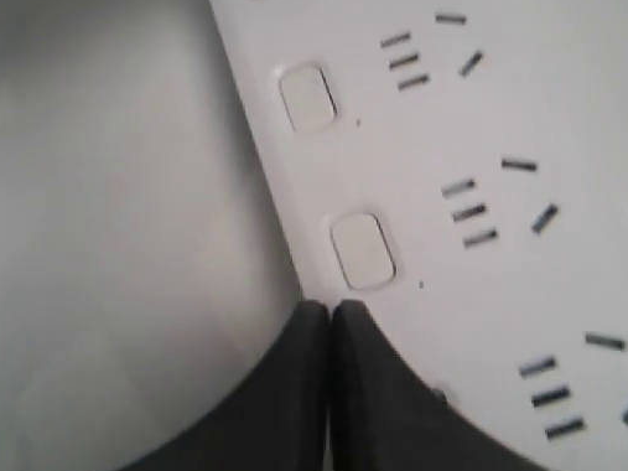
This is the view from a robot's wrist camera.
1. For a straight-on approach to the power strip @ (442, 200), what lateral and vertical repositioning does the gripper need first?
Right: 2.6cm and up: 2.6cm.
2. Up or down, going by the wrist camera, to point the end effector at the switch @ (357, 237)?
Up.
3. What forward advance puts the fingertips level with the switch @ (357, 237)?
2.7cm.
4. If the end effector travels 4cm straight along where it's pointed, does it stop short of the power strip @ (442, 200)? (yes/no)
No.
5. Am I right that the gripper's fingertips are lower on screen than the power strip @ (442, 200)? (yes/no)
Yes.
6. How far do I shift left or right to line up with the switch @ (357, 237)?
Right: 0.7cm.
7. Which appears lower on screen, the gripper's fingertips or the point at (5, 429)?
The point at (5, 429).
